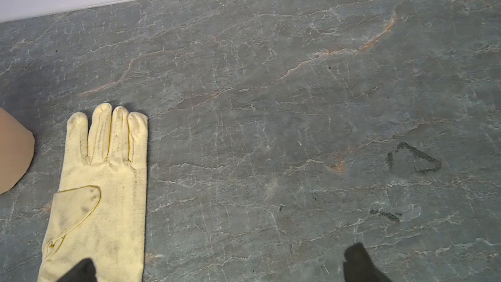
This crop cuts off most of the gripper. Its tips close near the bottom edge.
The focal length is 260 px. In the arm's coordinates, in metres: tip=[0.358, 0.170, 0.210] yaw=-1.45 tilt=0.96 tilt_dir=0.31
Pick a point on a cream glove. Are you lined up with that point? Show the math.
Cream glove: at (100, 200)
Spot straight below the gripper: (268, 268)
Gap right in the image ≈ -0.209 m
Gap up in the image ≈ 0.073 m
Image right, in the arm's axes = (cos(yaw), sin(yaw)) = (cos(-1.45), sin(-1.45)) = (0.121, -0.993)
Image up, in the arm's axes = (-sin(yaw), cos(yaw)) = (0.993, 0.121)
Move = gap right · image right + gap up · image up = -0.209 · (0.121, -0.993) + 0.073 · (0.993, 0.121) = (0.047, 0.216) m
Goal = tip + move = (0.358, 0.170) + (0.047, 0.216) = (0.405, 0.386) m
Length of the move = √(0.047² + 0.216²) = 0.221 m
Lined up (within 0.02 m)? 0.221 ≥ 0.02, so no
